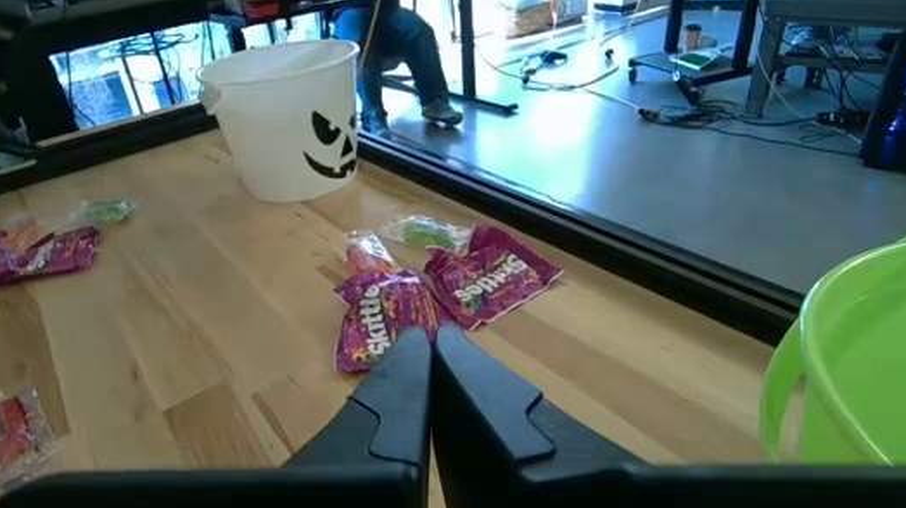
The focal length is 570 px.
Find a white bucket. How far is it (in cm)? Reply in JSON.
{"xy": [284, 116], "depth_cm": 46.5}
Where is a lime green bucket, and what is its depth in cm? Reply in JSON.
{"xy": [854, 358], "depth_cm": 16.7}
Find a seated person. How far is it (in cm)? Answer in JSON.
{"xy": [396, 47], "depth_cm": 317.3}
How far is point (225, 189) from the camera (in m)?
0.566
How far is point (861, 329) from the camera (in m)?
0.166
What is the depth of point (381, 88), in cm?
348.1
